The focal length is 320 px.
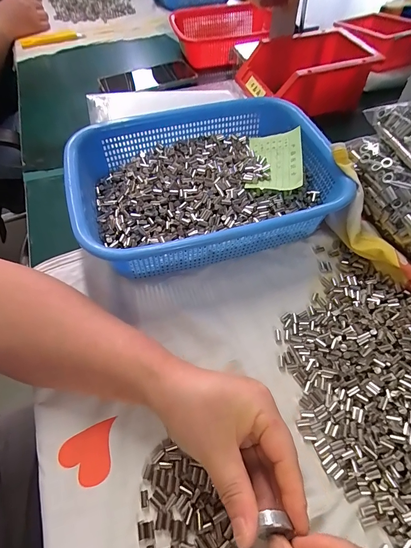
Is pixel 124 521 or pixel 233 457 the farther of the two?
pixel 124 521

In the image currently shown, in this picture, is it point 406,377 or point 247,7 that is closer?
point 406,377

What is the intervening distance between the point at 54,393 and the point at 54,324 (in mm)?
73

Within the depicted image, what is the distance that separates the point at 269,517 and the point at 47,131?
0.557 m

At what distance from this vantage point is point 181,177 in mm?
366

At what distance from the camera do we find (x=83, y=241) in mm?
279

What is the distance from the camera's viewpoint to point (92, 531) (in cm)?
22.4

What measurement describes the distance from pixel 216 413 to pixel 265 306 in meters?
0.146

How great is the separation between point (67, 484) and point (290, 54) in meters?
0.623

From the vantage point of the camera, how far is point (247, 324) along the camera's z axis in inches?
12.33

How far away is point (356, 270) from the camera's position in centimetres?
34.4

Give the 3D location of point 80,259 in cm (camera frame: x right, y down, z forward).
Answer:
(-13.8, -1.6, 35.1)

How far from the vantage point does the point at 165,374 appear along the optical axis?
0.221 meters

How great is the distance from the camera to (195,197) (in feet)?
1.163

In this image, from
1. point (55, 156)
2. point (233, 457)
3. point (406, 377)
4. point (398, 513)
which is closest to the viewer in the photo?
point (233, 457)

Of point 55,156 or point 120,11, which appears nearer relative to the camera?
point 55,156

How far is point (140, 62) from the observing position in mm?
712

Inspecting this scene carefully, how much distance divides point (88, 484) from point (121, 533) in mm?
41

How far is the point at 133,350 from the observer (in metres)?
0.236

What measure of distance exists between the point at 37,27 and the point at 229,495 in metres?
0.986

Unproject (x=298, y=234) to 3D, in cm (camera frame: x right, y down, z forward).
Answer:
(10.3, -4.4, 35.2)

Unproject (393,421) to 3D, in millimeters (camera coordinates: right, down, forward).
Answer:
(150, 117, 252)

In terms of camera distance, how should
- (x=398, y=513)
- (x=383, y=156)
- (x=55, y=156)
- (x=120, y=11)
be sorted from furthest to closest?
(x=120, y=11) → (x=55, y=156) → (x=383, y=156) → (x=398, y=513)
